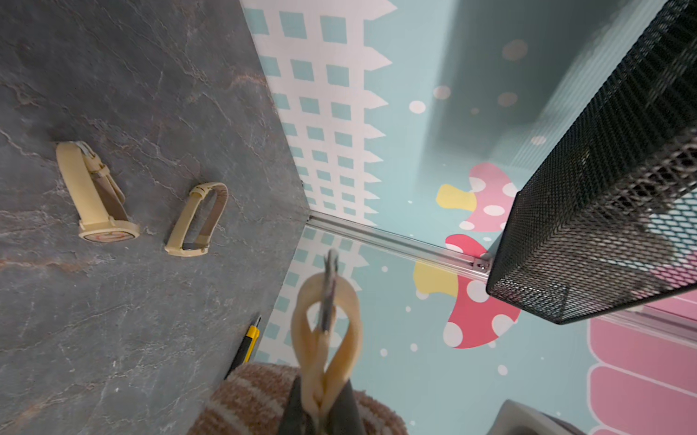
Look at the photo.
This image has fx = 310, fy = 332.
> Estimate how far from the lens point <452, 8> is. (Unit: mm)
308mm.
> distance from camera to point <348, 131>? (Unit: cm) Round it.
50cm.
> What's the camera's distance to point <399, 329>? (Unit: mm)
698mm.
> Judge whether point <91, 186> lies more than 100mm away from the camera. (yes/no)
Yes.
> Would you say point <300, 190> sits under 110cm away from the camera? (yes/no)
Yes.
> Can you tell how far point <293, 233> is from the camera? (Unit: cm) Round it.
66cm.
